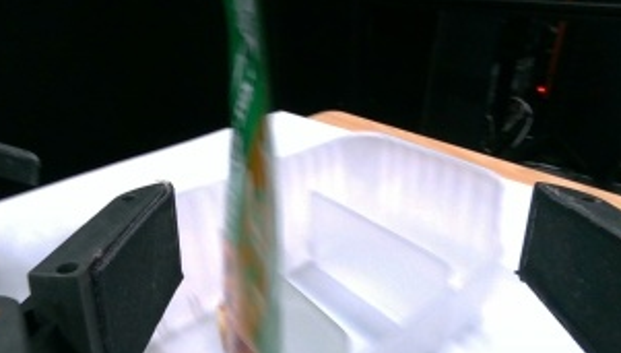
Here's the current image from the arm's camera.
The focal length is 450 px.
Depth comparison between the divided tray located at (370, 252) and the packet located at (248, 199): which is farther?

I think the divided tray.

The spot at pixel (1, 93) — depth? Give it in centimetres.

Depth: 104.5 cm.

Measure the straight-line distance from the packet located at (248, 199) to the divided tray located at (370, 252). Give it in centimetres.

approx 16.0 cm

